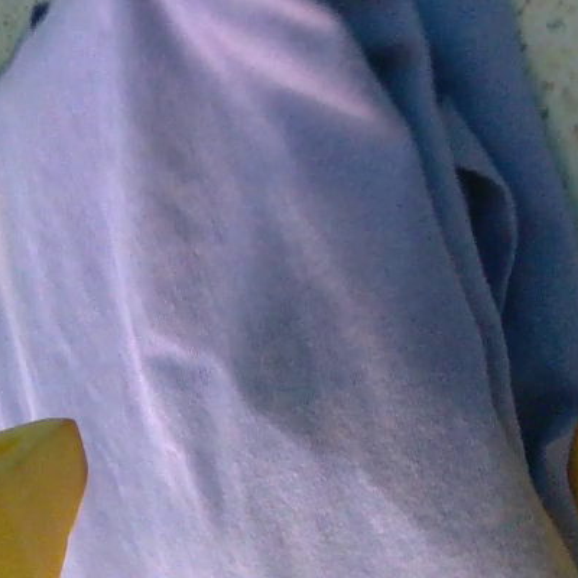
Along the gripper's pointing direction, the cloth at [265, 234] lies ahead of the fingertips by 1.6 in.
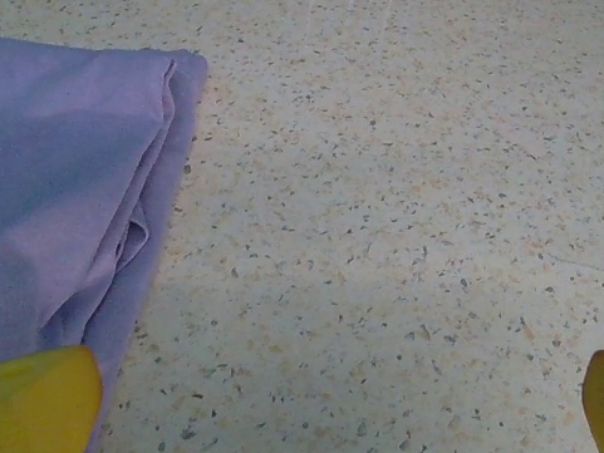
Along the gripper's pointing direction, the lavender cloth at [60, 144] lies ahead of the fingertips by 4.7 in.
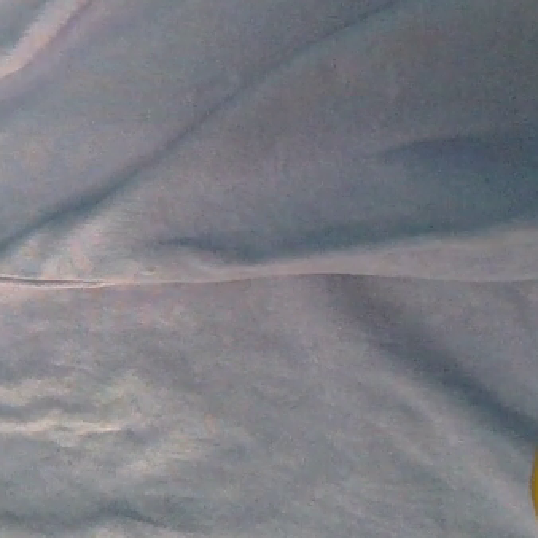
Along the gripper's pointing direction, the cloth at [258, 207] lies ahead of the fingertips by 4.5 in.
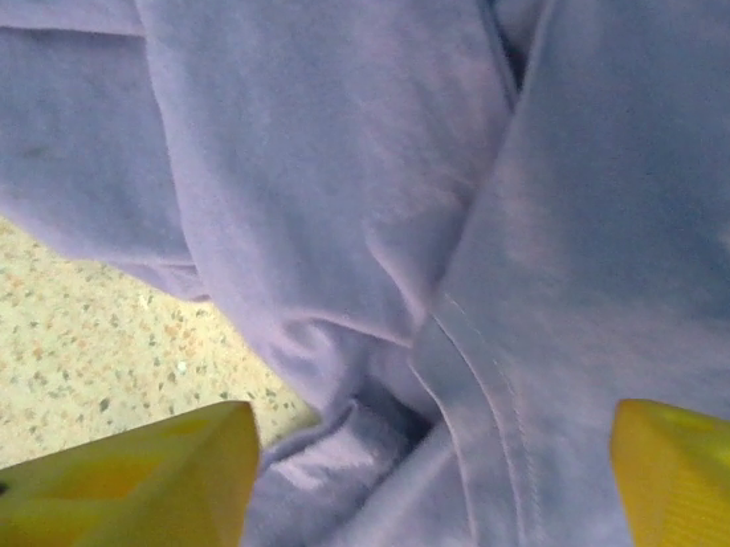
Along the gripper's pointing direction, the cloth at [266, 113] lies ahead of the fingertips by 2.9 in.
